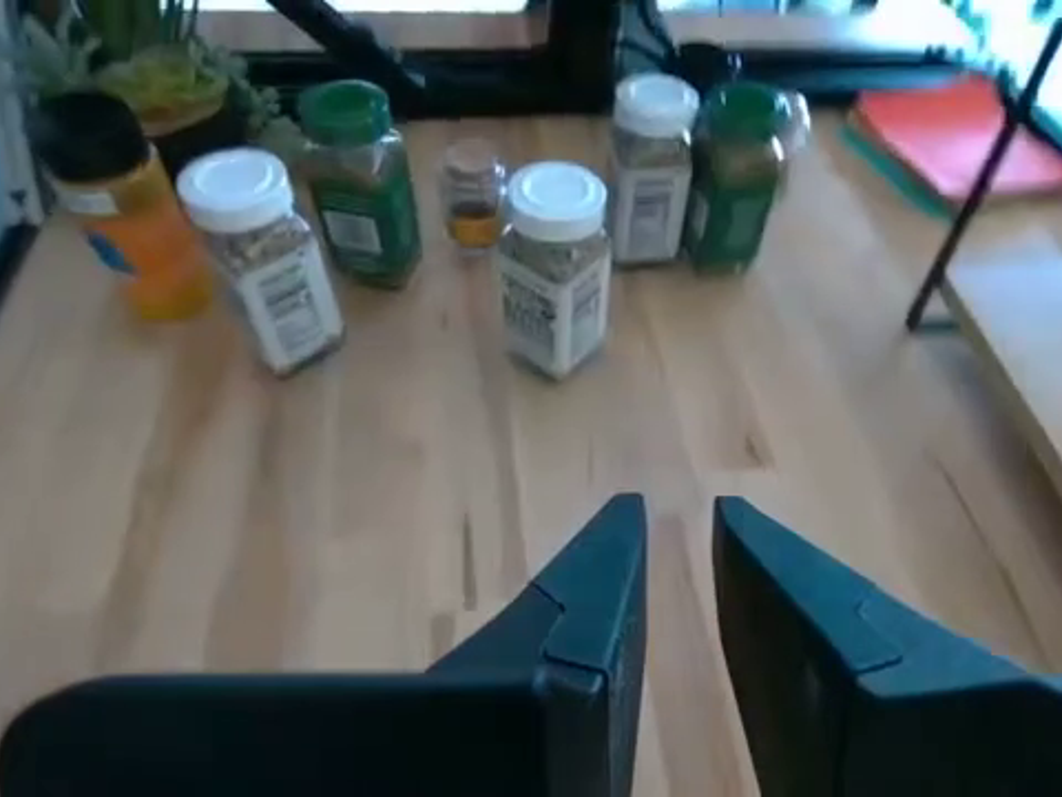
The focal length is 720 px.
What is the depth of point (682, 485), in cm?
35.6
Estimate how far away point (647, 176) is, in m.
0.403
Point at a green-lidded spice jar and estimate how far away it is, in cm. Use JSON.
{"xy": [359, 162], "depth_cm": 36.5}
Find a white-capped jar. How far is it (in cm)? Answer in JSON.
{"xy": [235, 187], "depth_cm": 30.8}
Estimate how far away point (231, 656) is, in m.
0.289
